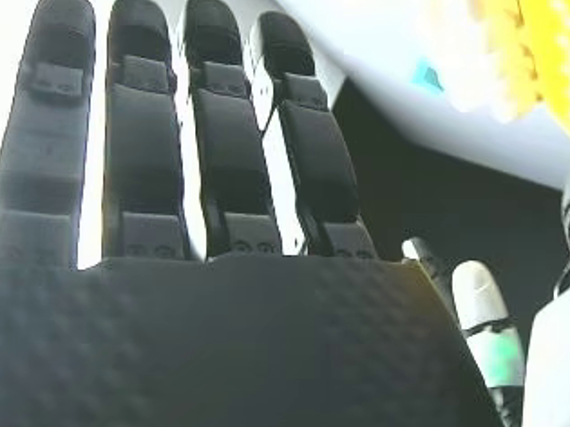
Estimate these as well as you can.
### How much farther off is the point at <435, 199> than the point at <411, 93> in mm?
157 millimetres

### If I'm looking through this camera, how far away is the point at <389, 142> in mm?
967 millimetres

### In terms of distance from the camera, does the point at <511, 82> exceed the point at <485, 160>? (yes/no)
no

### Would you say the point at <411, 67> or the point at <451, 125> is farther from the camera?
the point at <451, 125>

